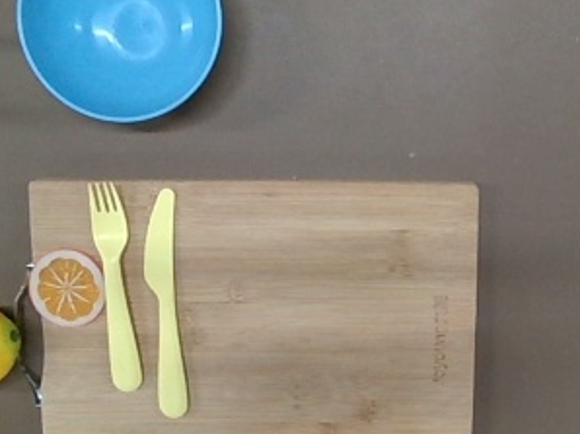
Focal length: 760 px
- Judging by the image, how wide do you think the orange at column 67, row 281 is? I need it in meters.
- 0.054 m or so.
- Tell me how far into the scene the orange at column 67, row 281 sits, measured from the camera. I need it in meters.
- Depth: 0.556 m.
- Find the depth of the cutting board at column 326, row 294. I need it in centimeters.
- 56.3 cm, roughly.
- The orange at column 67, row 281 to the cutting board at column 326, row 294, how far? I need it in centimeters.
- Estimated: 19.2 cm.
